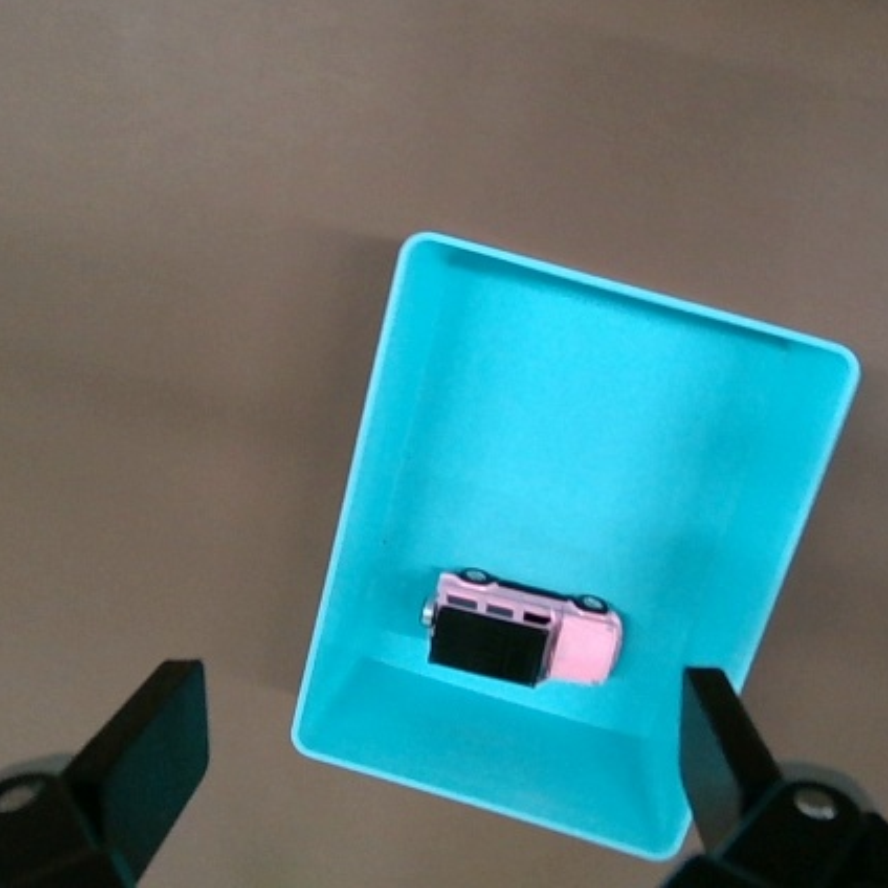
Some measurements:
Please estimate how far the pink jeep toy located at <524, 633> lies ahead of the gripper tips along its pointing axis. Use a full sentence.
For the fingertips to be even with the pink jeep toy located at <524, 633>, the arm must advance 332 millimetres.

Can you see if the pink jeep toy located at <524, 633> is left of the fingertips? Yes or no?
No.

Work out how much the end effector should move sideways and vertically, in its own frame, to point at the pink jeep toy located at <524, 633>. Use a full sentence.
In the gripper's frame, pointing the fingers straight at the pink jeep toy located at <524, 633> calls for a shift of 27 millimetres right and 134 millimetres down.

